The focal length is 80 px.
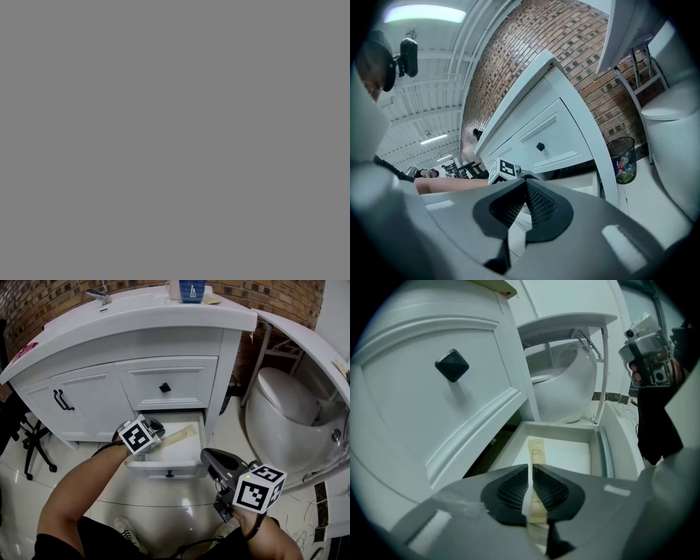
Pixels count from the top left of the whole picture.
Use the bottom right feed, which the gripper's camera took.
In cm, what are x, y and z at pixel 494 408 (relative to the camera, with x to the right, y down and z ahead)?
(-4.9, -1.9, 12.2)

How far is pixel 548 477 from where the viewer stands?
76 millimetres

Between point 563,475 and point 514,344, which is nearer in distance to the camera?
point 563,475

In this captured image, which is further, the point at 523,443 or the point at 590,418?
the point at 590,418

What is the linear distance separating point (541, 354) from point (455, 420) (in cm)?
108.1

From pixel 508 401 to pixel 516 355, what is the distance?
0.109m

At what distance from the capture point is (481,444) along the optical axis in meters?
0.104

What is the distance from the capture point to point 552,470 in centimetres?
8.6

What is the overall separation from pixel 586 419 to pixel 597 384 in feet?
1.680

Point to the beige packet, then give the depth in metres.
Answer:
[537, 458], 0.208 metres

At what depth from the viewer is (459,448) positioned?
7.7cm

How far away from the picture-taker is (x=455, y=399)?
7.2 centimetres

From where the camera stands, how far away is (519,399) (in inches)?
7.14

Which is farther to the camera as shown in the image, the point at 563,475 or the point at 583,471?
the point at 583,471

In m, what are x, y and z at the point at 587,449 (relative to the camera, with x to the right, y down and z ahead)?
(0.173, 0.080, 0.197)

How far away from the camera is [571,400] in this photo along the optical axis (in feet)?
1.703

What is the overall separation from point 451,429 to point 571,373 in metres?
0.588

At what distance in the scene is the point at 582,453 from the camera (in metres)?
0.194
